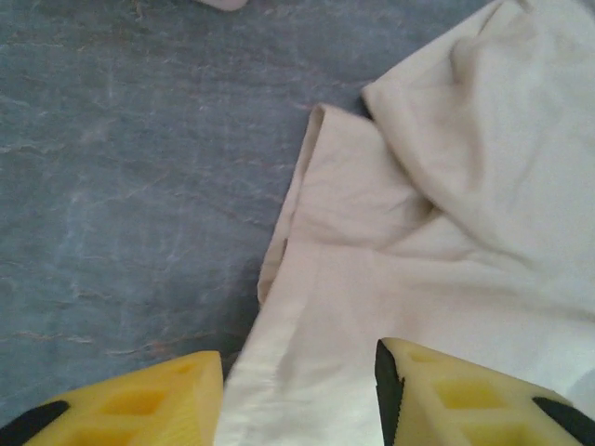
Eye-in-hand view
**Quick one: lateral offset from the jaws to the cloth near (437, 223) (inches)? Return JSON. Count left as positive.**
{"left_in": -4.2}

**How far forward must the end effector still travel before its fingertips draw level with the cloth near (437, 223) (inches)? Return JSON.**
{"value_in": 7.3}

